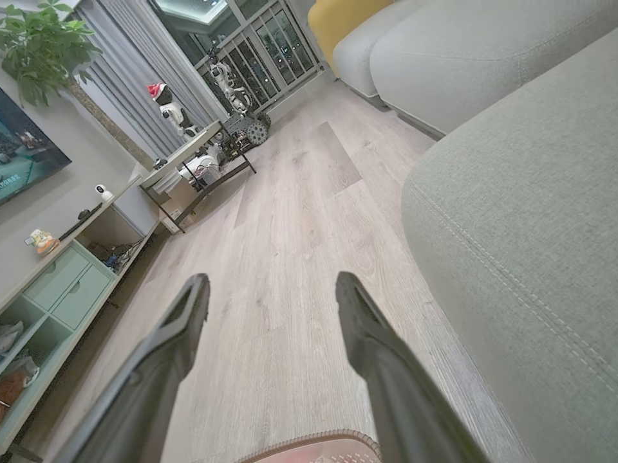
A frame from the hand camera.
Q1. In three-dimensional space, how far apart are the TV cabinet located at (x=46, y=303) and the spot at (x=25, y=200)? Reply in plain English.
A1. Around 3.0 feet.

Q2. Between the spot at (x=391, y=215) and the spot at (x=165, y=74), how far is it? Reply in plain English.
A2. It's about 10.8 feet.

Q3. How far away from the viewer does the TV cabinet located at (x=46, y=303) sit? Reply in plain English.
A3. Close to 4.4 feet.

